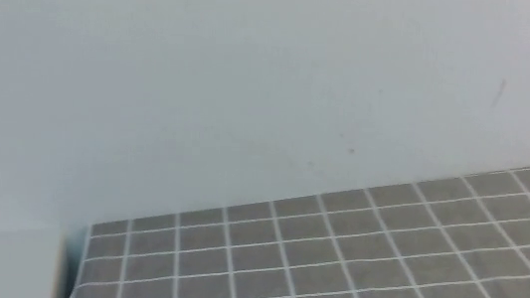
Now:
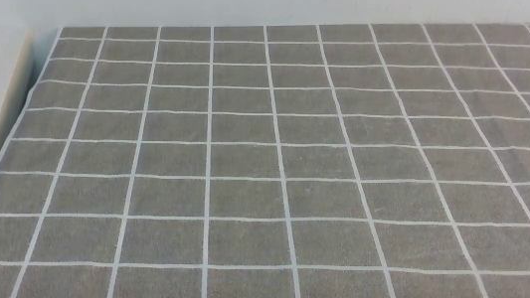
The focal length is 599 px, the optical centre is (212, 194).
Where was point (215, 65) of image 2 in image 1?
[232, 248]
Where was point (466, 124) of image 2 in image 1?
[469, 287]
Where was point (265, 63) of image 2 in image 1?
[276, 240]
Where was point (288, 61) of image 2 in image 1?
[298, 236]
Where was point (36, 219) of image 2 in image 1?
out of view
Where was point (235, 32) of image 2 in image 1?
[245, 210]
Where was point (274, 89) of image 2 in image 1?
[288, 268]
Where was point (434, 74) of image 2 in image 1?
[431, 236]
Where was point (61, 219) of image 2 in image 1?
out of view
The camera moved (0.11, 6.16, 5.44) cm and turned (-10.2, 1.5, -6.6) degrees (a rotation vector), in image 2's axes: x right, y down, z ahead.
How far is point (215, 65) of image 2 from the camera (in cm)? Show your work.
Same point in image 1: (232, 248)
Lens distortion: small
Corrected for the turn = (232, 248) rotated by (10.2, -1.5, 6.6) degrees = (216, 142)
Disparity in y = 142 − 65 = 77 px
Pixels from centre = 142 − 194 = -52 px
Depth = (focal length × move down − pixels from centre × move ahead) ÷ disparity = (599 × 6.16 − (-52) × 5.44) ÷ 77 = (3689.84 − (-282.88)) ÷ 77 = 3972.72 ÷ 77 = 51.6 cm
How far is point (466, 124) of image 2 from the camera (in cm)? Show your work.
Same point in image 1: (469, 287)
Lens distortion: small
Corrected for the turn = (469, 287) rotated by (10.2, -1.5, 6.6) degrees = (441, 207)
Disparity in y = 207 − 124 = 83 px
Pixels from centre = 207 − 194 = 13 px
Depth = (focal length × move down − pixels from centre × move ahead) ÷ disparity = (599 × 6.16 − 13 × 5.44) ÷ 83 = (3689.84 − 70.72) ÷ 83 = 3619.12 ÷ 83 = 43.6 cm
